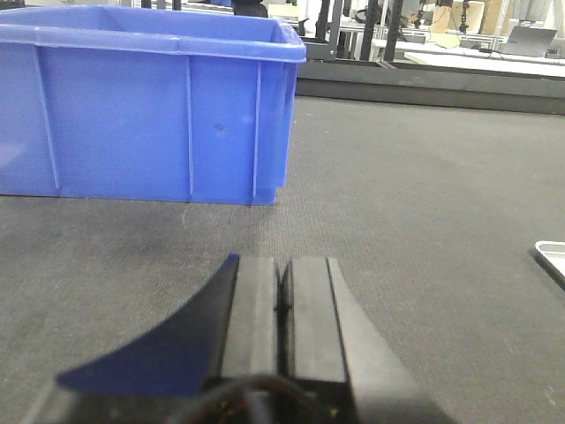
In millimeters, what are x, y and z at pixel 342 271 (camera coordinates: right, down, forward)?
(62, 69, 381)

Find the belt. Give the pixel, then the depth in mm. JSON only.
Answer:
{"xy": [424, 193], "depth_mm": 563}

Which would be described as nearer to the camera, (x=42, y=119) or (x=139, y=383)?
(x=139, y=383)

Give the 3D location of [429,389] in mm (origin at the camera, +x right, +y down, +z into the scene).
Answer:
(96, 121, 269)

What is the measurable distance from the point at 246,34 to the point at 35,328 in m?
0.634

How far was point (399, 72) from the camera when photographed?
3.397 feet

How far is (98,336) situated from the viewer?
0.289 meters

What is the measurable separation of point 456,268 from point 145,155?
320mm

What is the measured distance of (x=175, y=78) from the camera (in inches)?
16.01

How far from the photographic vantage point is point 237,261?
120mm

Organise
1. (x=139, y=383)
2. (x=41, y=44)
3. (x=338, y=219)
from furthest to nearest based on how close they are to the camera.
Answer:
(x=338, y=219)
(x=41, y=44)
(x=139, y=383)

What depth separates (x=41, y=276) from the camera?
1.123 ft

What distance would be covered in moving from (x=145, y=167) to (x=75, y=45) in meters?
0.130

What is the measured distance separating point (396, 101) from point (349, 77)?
13.1 centimetres

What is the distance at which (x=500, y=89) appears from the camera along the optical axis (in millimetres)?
1045

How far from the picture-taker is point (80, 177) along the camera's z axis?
452 millimetres

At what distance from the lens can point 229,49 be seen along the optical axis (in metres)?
0.389
